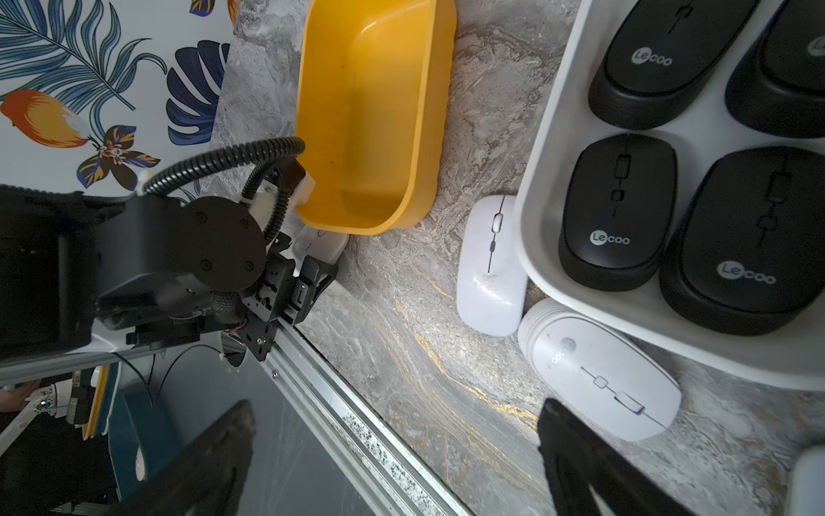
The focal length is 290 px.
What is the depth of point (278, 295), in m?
0.278
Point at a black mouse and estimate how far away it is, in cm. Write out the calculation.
Position in the image: (674, 36)
Edges: (623, 22), (708, 78)
Span in pixels = √((708 − 623)² + (78 − 22)²) = 102 px
True span ≈ 5.9 cm
Depth = focal length × true span / span in pixels = 290 × 5.9 / 102 = 16.8 cm
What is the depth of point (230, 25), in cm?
56.4
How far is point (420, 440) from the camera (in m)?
0.291
